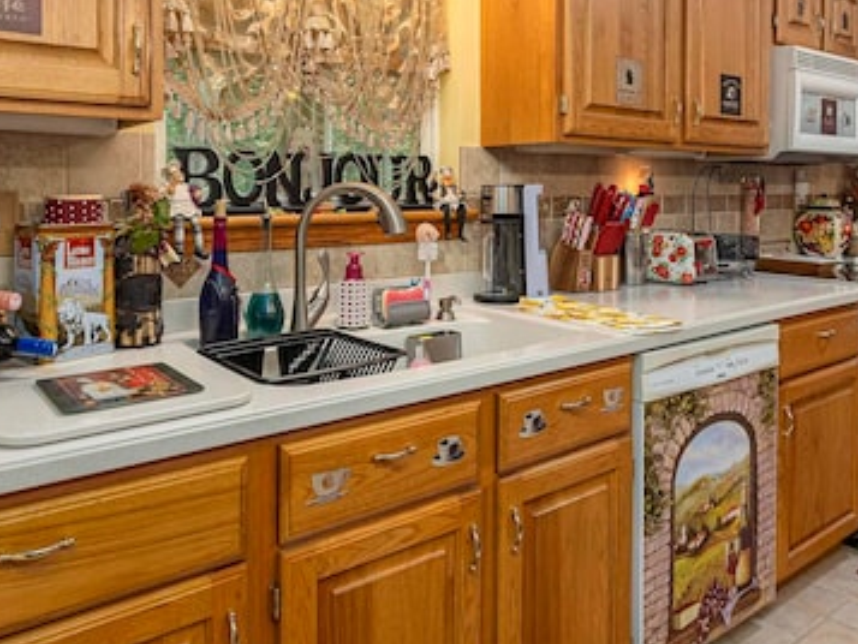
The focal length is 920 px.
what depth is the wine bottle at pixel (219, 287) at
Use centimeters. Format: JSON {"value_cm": 176.2}
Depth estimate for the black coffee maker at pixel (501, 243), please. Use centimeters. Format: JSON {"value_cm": 229.7}
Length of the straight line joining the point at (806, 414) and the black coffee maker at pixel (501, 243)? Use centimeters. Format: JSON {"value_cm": 87.8}
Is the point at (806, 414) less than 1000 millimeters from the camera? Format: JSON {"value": false}
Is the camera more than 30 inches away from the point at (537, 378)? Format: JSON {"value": true}
